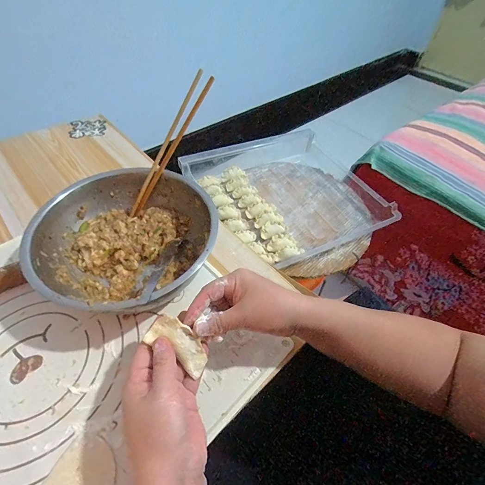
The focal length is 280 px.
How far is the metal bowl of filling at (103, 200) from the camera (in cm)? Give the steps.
Endpoints: (21, 240), (216, 240)
Real size ≈ 26.9 cm
Apparent size = 216 - 21 = 195 px
Depth = focal length * real size / apparent size = 280 * 26.9 / 195 = 38.6 cm
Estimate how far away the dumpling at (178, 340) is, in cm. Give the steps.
Endpoints: (151, 325), (205, 365)
Real size ≈ 6.8 cm
Apparent size = sqrt((205 - 151)^2 + (365 - 325)^2) = 67 px
Depth = focal length * real size / apparent size = 280 * 6.8 / 67 = 28.4 cm
